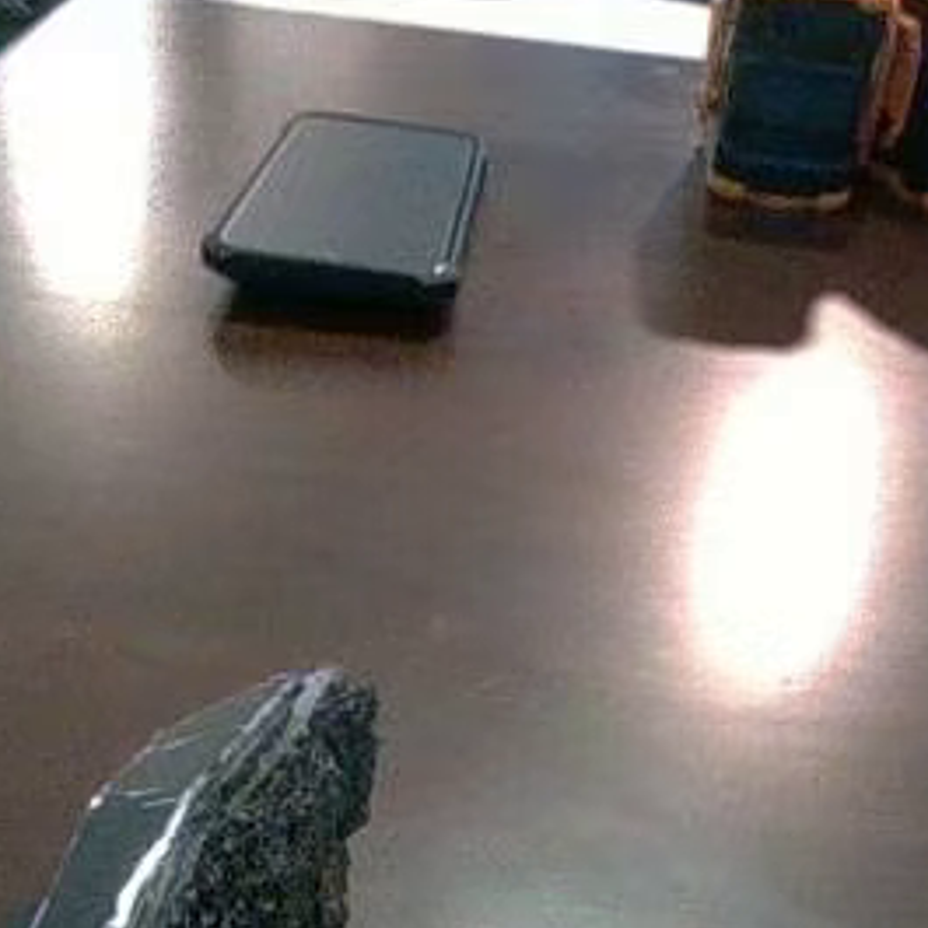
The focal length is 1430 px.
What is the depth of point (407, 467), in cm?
35.0
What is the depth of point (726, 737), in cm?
27.6
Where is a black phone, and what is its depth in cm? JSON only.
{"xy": [351, 201], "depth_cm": 45.1}
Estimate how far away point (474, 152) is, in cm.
51.0
